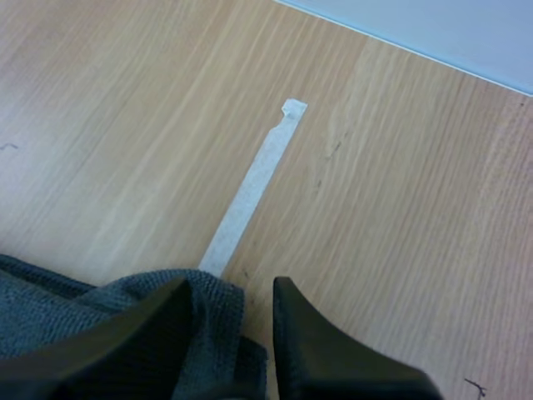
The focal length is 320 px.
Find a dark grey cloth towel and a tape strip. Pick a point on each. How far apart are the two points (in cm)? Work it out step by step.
Dark grey cloth towel: at (47, 307), depth ≈ 12.5 cm
Tape strip: at (225, 242), depth ≈ 15.7 cm
Gap across the image ≈ 6.9 cm
Depth gap = 15.7 − 12.5 = 3.2 cm
Straight-line distance = √(gap across the image² + depth gap²) = √(6.9² + 3.2²) = 7.6 cm
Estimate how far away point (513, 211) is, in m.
0.159
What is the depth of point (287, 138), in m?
0.170
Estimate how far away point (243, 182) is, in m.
0.164
